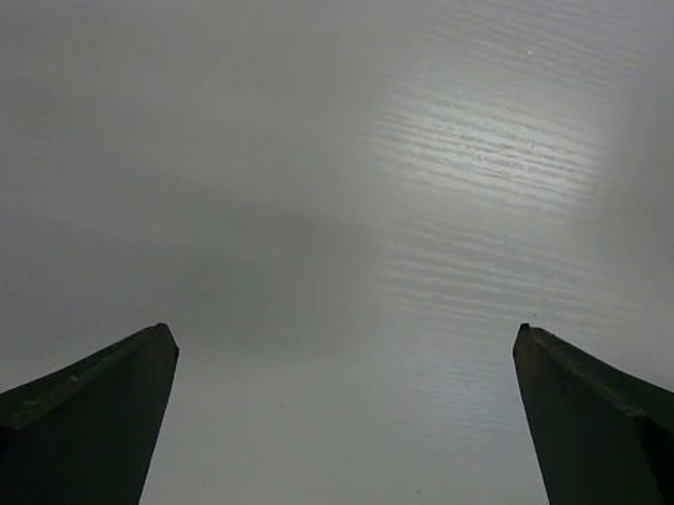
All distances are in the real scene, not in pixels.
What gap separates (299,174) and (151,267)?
0.238ft

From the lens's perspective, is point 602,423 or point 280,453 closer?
point 602,423

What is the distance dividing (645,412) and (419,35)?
18.4 centimetres

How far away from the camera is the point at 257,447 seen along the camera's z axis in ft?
0.875

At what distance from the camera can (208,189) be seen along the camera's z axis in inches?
9.34

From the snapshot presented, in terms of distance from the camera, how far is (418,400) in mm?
268

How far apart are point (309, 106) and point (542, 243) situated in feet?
0.391

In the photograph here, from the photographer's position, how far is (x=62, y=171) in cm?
23.1

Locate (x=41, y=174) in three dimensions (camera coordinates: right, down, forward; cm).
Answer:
(-11.6, -3.0, 23.1)

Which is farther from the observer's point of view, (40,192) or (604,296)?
(604,296)

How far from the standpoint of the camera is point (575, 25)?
0.765ft

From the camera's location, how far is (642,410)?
8.4 centimetres

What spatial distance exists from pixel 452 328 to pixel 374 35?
0.131m

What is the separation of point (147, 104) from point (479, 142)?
135mm

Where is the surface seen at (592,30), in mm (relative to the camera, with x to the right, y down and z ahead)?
(106, -93, 234)

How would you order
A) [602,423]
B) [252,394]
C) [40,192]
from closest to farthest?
[602,423] → [40,192] → [252,394]

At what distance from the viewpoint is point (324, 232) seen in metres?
0.245

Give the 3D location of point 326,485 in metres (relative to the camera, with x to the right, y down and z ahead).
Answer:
(-0.005, 0.113, 0.275)

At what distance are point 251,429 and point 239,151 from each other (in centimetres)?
12.6

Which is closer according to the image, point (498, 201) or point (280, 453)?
point (498, 201)

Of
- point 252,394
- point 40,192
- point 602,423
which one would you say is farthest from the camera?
point 252,394

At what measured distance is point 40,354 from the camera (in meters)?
0.248

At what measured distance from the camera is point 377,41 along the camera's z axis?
0.229 m
